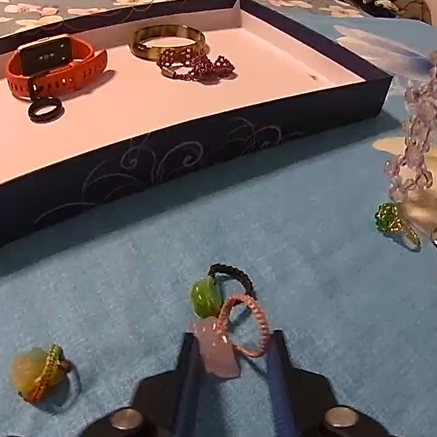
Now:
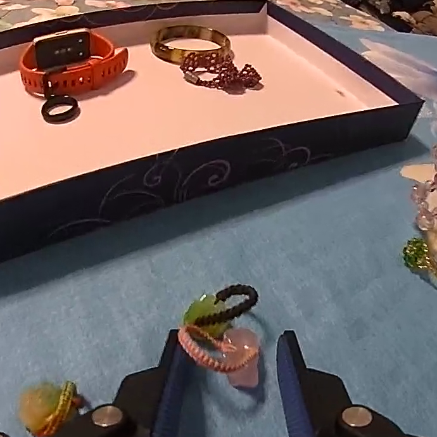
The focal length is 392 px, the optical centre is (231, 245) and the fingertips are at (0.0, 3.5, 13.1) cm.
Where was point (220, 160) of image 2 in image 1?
[193, 142]
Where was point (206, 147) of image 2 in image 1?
[177, 130]
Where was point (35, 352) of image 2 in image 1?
[27, 324]
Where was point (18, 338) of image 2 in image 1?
[11, 314]
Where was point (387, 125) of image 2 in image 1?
[357, 102]
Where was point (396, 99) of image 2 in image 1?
[364, 77]
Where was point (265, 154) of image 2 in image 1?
[235, 134]
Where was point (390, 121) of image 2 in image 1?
[359, 98]
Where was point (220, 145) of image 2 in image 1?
[191, 127]
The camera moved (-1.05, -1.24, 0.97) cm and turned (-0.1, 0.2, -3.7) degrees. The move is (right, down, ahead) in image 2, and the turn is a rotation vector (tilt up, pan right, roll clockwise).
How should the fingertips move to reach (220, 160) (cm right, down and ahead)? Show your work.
In image 1: (193, 142)
Lens distortion: small
Without the rotation = (193, 142) rotated by (0.1, -0.2, 3.7) degrees = (198, 139)
Parallax in x = 198 − 220 = -22 px
Pixels from centre = 198 − 231 = -33 px
Depth = (focal length × move right − pixels from centre × move ahead) ÷ parallax = (392 × (-1.05) − (-33) × 0.97) ÷ (-22) = (-411.6 − (-32.01)) ÷ (-22) = -379.59 ÷ (-22) = 17.3 cm
Right of the camera = (x − centre x) × depth ÷ focal length = (220 − 231) × 17.3 ÷ 392 = -0.5 cm
Down from the camera = (y − centre y) × depth ÷ focal length = (160 − 245) × 17.3 ÷ 392 = -3.8 cm
Offset = (right, down, depth) − fingertips = (-0.5, -3.8, 17.3) − (0.0, 3.5, 13.1) = (-0.5, -7.3, 4.2) cm
Between the fingers? no
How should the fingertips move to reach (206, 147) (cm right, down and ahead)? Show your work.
In image 1: (177, 130)
Lens distortion: small
Without the rotation = (177, 130) rotated by (0.1, -0.2, 3.7) degrees = (183, 126)
Parallax in x = 183 − 206 = -23 px
Pixels from centre = 183 − 231 = -48 px
Depth = (focal length × move right − pixels from centre × move ahead) ÷ parallax = (392 × (-1.05) − (-48) × 0.97) ÷ (-23) = (-411.6 − (-46.56)) ÷ (-23) = -365.04 ÷ (-23) = 15.9 cm
Right of the camera = (x − centre x) × depth ÷ focal length = (206 − 231) × 15.9 ÷ 392 = -1.0 cm
Down from the camera = (y − centre y) × depth ÷ focal length = (147 − 245) × 15.9 ÷ 392 = -4.0 cm
Offset = (right, down, depth) − fingertips = (-1.0, -4.0, 15.9) − (0.0, 3.5, 13.1) = (-1.0, -7.5, 2.8) cm
Between the fingers? no
